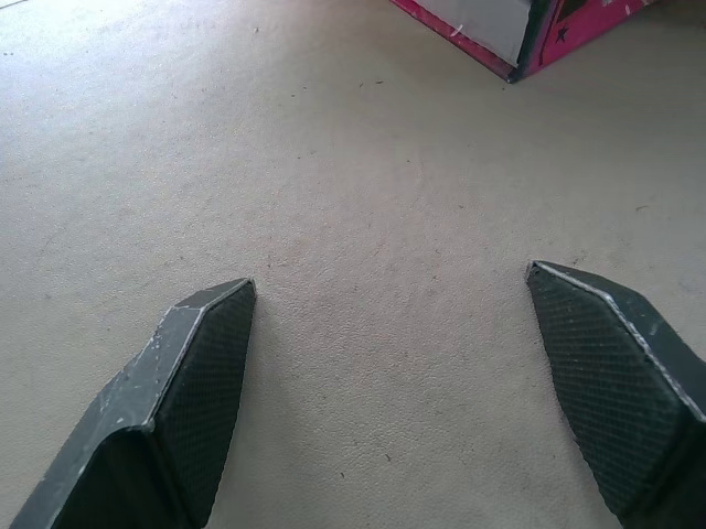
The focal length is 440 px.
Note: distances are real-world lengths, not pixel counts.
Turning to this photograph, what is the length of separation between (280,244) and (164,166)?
1.92 inches

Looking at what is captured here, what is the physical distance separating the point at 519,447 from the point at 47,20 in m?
0.236

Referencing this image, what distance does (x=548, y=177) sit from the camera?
118 mm

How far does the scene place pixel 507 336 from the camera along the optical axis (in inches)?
3.83

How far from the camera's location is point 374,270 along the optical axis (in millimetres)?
108

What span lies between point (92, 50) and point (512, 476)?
0.203 meters

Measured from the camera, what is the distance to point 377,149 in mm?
128

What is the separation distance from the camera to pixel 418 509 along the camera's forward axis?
3.20 inches

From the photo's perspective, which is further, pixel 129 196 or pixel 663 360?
pixel 129 196

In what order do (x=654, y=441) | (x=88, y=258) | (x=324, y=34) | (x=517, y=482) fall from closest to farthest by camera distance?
(x=654, y=441) → (x=517, y=482) → (x=88, y=258) → (x=324, y=34)

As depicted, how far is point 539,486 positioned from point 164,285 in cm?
9.5

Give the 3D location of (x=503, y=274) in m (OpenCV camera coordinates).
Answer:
(0.036, 0.002, 0.105)

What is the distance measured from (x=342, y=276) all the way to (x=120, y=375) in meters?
0.056

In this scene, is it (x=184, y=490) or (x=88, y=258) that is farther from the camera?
(x=88, y=258)

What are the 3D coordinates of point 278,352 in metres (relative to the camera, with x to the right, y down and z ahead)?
(-0.017, 0.020, 0.099)

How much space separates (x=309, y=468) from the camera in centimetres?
8.6

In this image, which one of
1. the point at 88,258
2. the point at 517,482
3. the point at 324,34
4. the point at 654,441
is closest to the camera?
the point at 654,441

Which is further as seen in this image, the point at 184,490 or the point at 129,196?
the point at 129,196

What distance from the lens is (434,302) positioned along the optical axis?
10.2 centimetres

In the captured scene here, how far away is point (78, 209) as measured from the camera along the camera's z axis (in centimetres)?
12.5

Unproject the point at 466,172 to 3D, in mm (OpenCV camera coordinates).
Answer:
(31, -26, 121)

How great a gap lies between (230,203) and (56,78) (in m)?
0.101

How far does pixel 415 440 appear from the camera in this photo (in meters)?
0.087
